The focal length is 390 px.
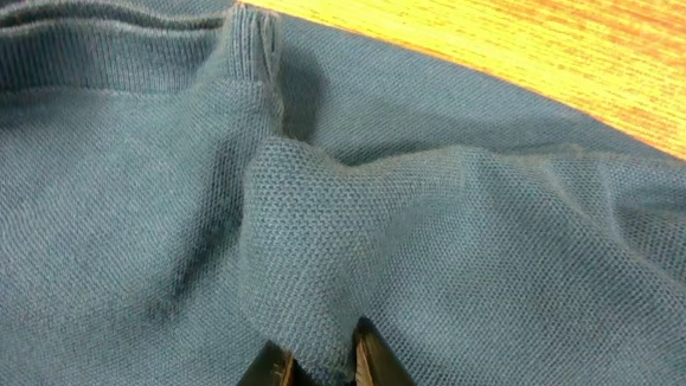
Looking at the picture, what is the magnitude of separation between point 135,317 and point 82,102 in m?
0.070

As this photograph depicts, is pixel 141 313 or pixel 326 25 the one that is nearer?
pixel 141 313

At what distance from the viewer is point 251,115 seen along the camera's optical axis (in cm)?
10.9

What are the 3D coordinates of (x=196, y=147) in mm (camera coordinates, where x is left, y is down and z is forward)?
(43, -13, 111)

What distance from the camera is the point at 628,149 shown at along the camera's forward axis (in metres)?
0.133

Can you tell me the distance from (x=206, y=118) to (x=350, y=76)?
0.049 meters

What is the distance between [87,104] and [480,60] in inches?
5.23

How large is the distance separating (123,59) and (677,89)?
19.2cm

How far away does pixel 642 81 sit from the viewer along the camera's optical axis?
0.142 m

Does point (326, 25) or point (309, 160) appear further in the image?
point (326, 25)

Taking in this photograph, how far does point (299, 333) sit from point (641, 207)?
116 millimetres

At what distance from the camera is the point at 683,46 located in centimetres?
14.4

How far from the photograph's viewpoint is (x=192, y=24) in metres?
0.117

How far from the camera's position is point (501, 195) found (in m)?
0.117

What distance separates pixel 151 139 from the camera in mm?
117

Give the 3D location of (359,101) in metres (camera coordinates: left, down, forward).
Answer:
(-0.005, -0.030, 0.128)

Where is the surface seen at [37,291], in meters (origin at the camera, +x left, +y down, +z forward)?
(0.089, 0.029, 0.108)

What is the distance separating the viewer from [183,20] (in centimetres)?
11.7

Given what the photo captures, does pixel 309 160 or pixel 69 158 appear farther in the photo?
pixel 69 158

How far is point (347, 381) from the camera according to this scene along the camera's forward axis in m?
0.078

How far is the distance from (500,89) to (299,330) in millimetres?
104
